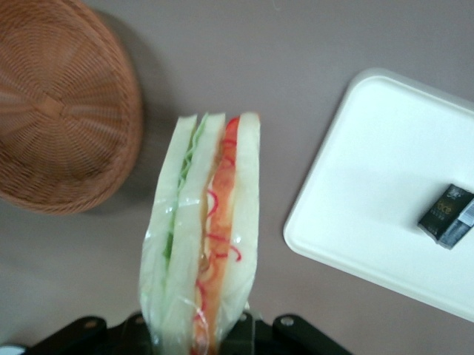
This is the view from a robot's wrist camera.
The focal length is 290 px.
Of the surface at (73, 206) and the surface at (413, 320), the surface at (413, 320) is lower.
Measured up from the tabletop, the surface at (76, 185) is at 2.2 centimeters.
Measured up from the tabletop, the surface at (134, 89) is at 5.1 centimeters.
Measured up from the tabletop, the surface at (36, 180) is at 2.2 centimeters.
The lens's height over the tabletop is 40.2 centimeters.
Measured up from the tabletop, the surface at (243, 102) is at 0.0 centimeters.
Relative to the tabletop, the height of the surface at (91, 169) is 1.6 centimeters.
